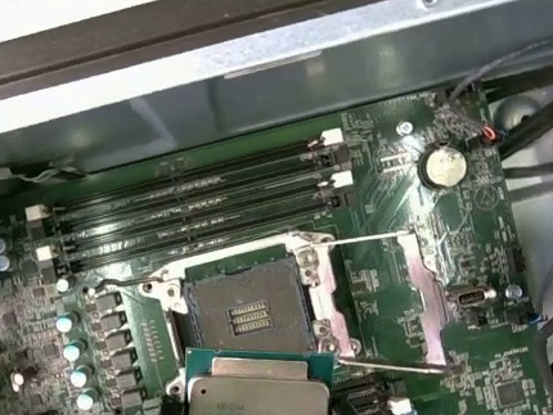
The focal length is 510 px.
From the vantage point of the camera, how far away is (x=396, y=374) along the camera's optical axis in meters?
0.264

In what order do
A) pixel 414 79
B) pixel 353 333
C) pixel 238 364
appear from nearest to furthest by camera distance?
pixel 238 364 → pixel 414 79 → pixel 353 333

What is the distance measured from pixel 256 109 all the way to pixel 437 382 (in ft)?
0.554

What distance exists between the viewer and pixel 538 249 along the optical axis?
0.287 m

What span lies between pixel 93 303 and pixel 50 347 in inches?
1.28

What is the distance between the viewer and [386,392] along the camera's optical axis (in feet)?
0.825

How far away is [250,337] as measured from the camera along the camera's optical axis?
0.846ft

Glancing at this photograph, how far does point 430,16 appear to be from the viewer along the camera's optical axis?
0.379 feet

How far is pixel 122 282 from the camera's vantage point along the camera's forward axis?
0.837ft

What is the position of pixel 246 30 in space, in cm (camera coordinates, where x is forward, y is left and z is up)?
(11.2, 0.7, 3.8)

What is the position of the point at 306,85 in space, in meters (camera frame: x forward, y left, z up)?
(0.198, -0.011, 0.046)

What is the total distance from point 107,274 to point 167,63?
17.1 centimetres

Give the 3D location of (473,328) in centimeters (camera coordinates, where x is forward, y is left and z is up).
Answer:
(26.9, -10.2, -6.3)

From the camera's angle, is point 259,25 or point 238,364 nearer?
point 259,25

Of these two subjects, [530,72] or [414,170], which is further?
[530,72]

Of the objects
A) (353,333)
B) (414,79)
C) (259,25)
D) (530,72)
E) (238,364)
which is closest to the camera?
(259,25)

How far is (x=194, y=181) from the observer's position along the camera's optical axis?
258mm

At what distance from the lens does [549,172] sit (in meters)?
0.289

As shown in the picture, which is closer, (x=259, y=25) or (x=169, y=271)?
(x=259, y=25)

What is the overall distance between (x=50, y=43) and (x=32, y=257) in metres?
0.177

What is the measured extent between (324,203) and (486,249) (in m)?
0.088

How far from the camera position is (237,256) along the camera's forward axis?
25.9cm

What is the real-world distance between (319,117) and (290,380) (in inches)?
5.92
